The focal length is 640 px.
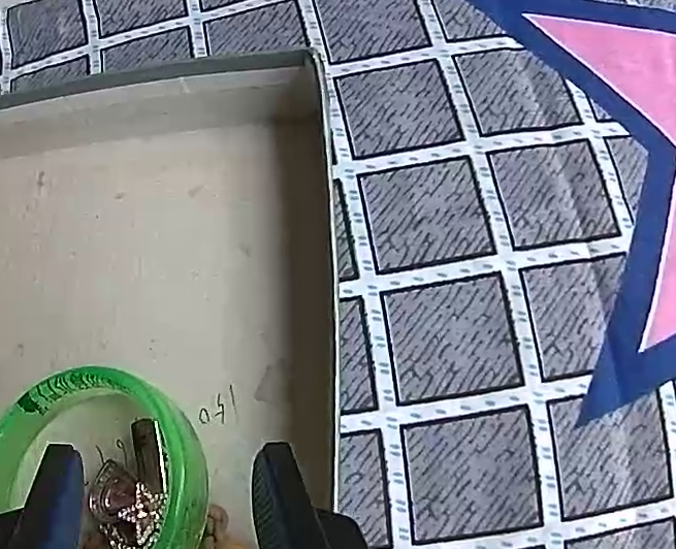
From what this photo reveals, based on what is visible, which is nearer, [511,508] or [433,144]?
[511,508]

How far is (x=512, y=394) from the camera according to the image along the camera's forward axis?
0.176 metres

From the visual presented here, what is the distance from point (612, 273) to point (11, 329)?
0.646 feet

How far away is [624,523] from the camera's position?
16.1cm

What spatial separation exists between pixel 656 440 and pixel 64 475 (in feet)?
0.525

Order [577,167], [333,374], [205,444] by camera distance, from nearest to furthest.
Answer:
[333,374]
[205,444]
[577,167]

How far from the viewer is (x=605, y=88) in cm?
20.5

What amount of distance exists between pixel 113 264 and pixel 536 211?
0.451ft

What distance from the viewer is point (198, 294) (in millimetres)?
192

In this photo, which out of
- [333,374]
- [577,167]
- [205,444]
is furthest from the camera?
[577,167]

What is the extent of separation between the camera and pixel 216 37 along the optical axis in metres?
0.228

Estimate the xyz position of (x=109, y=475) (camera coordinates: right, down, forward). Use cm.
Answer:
(-6.4, 5.9, 16.9)

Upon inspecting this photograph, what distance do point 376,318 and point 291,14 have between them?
0.120 metres

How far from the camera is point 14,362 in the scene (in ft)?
0.623

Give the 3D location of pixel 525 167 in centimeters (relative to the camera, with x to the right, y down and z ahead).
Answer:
(6.2, -3.4, 19.8)

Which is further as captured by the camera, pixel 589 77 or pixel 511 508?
pixel 589 77

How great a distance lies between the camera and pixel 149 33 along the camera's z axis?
0.230 metres

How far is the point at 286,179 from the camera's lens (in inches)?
7.95

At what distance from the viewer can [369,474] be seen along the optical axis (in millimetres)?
174

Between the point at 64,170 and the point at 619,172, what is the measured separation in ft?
0.636

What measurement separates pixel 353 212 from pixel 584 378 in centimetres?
8.7

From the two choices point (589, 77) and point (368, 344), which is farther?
point (589, 77)

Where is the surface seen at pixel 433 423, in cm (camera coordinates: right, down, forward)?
(2.8, 4.1, 17.6)
